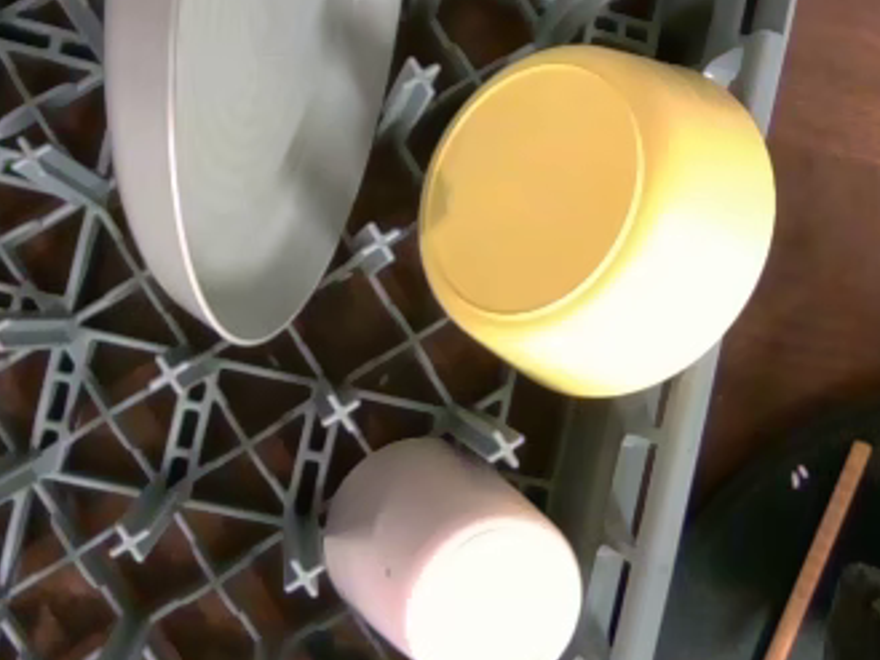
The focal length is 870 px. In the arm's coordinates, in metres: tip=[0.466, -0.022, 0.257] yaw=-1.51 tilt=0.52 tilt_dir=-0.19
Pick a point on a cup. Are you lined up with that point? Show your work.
Cup: pixel (450, 562)
Spot straight below the gripper: (323, 423)
Gap right in the picture: about 0.034 m
Gap up in the picture: about -0.033 m
Picture right, in the arm's axes = (cos(yaw), sin(yaw)) = (cos(-1.51), sin(-1.51)) = (0.061, -0.998)
Picture up, in the arm's axes = (-sin(yaw), cos(yaw)) = (0.998, 0.061)
Move = gap right * picture right + gap up * picture up = 0.034 * (0.061, -0.998) + (-0.033) * (0.998, 0.061) = (-0.031, -0.036) m
Goal = tip + move = (0.466, -0.022) + (-0.031, -0.036) = (0.435, -0.058) m
Length of the move = sqrt((-0.031)^2 + (-0.036)^2) = 0.048 m
Lined up (within 0.02 m)? 0.048 >= 0.02, so no
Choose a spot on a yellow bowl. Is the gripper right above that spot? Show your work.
Yellow bowl: pixel (600, 188)
Spot straight below the gripper: (323, 423)
Gap right in the picture: about 0.075 m
Gap up in the picture: about 0.077 m
Picture right, in the arm's axes = (cos(yaw), sin(yaw)) = (cos(-1.51), sin(-1.51)) = (0.061, -0.998)
Picture up, in the arm's axes = (-sin(yaw), cos(yaw)) = (0.998, 0.061)
Move = gap right * picture right + gap up * picture up = 0.075 * (0.061, -0.998) + 0.077 * (0.998, 0.061) = (0.081, -0.070) m
Goal = tip + move = (0.466, -0.022) + (0.081, -0.070) = (0.547, -0.092) m
Length of the move = sqrt(0.081^2 + (-0.070)^2) = 0.107 m
Lined up (within 0.02 m)? 0.107 >= 0.02, so no
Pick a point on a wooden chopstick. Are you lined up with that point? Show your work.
Wooden chopstick: pixel (843, 495)
Spot straight below the gripper: (323, 423)
Gap right in the picture: about 0.230 m
Gap up in the picture: about -0.035 m
Picture right, in the arm's axes = (cos(yaw), sin(yaw)) = (cos(-1.51), sin(-1.51)) = (0.061, -0.998)
Picture up, in the arm's axes = (-sin(yaw), cos(yaw)) = (0.998, 0.061)
Move = gap right * picture right + gap up * picture up = 0.230 * (0.061, -0.998) + (-0.035) * (0.998, 0.061) = (-0.021, -0.232) m
Goal = tip + move = (0.466, -0.022) + (-0.021, -0.232) = (0.445, -0.254) m
Length of the move = sqrt((-0.021)^2 + (-0.232)^2) = 0.233 m
Lined up (within 0.02 m)? 0.233 >= 0.02, so no
